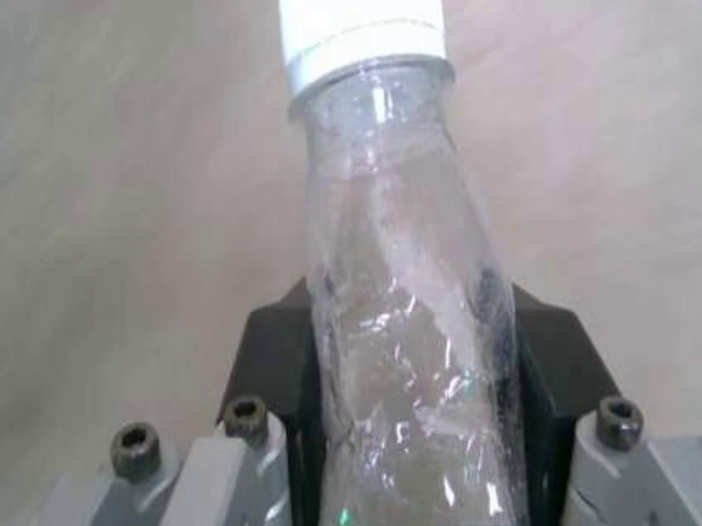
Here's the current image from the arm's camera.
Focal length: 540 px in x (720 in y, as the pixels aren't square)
Along the viewing direction, how far away is point 261,176?
Answer: That's 25.4 centimetres.
What is the depth value of point 95,324?
Answer: The depth is 22.3 centimetres.
Depth to point 244,53, please.
Answer: The depth is 26.0 centimetres.
